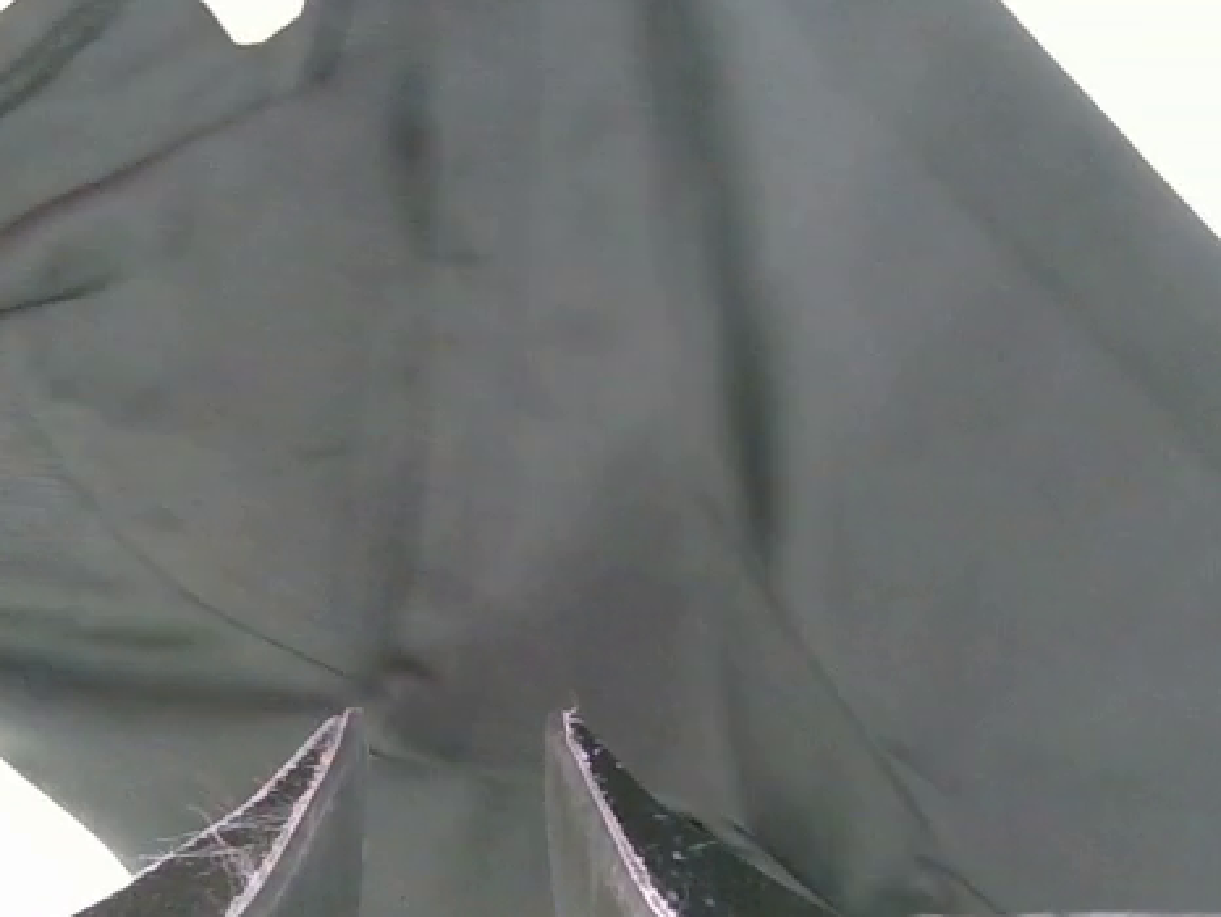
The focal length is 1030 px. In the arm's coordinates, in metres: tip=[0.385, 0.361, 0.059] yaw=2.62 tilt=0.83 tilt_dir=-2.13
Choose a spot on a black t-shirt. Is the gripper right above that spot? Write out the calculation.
Black t-shirt: at (713, 360)
Spot straight below the gripper: (445, 708)
Error right in the picture ~ 0.050 m
Error up in the picture ~ 0.064 m
Picture right, in the arm's axes = (cos(yaw), sin(yaw)) = (cos(2.62), sin(2.62)) = (-0.867, 0.498)
Picture up, in the arm's axes = (-sin(yaw), cos(yaw)) = (-0.498, -0.867)
Move = error right * picture right + error up * picture up = 0.050 * (-0.867, 0.498) + 0.064 * (-0.498, -0.867) = (-0.075, -0.031) m
Goal = tip + move = (0.385, 0.361) + (-0.075, -0.031) = (0.310, 0.330) m
Distance to move = sqrt((-0.075)**2 + (-0.031)**2) = 0.081 m
Lined up (within 0.02 m)? 0.081 >= 0.02, so no
